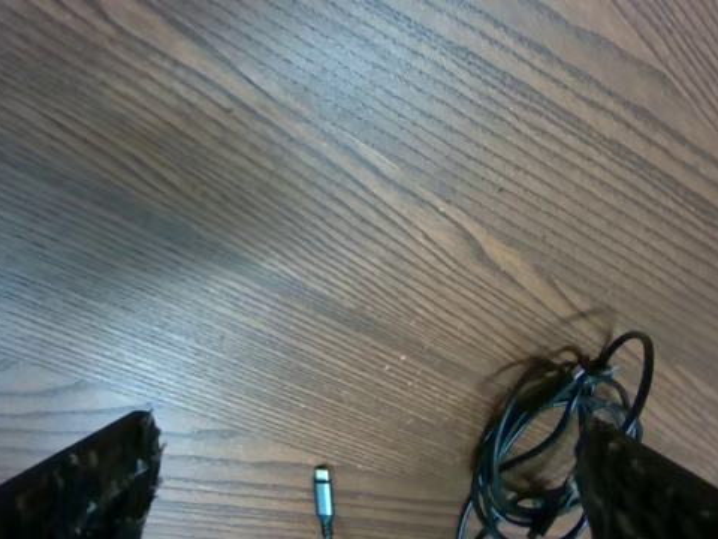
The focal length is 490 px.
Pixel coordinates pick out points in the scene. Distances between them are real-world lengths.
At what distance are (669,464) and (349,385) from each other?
0.213 meters

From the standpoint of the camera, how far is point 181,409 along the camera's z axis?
25.3 cm

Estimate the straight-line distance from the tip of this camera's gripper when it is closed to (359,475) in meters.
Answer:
0.229

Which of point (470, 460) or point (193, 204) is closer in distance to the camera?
point (193, 204)

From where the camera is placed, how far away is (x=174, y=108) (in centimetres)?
19.7

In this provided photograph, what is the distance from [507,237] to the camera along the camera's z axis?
26.2 centimetres

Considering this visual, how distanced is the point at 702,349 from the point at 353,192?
0.295m

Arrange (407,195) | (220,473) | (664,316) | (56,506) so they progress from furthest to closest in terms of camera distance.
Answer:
(664,316)
(220,473)
(407,195)
(56,506)

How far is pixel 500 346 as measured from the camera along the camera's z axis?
11.47 inches

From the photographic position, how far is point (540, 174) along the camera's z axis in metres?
0.251

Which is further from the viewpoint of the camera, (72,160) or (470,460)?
(470,460)

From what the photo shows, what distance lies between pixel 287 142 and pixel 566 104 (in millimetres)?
140

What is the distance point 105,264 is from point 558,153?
0.737 ft

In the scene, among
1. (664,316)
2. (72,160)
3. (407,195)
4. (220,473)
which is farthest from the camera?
(664,316)

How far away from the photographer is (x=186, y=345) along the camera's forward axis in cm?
23.9

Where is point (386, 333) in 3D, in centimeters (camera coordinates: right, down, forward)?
(1.5, 3.5, 26.6)

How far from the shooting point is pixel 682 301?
319mm

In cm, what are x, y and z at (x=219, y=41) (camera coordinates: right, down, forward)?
(-5.5, -8.9, 19.1)

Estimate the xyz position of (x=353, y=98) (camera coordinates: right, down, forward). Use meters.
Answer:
(-0.002, -0.075, 0.212)

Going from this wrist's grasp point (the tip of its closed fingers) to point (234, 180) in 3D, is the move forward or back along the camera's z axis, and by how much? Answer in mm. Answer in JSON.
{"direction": "forward", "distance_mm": 119}

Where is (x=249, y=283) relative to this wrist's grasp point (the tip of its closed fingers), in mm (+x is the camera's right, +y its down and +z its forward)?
(-55, -27, 139)

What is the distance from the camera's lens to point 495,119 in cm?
23.3

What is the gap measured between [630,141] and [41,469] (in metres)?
0.286

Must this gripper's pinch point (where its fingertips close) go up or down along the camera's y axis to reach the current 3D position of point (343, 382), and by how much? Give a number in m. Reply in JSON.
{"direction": "down", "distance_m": 0.029}

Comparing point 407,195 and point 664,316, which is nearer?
point 407,195

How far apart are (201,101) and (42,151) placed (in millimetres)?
63

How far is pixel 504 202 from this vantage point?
0.253 meters
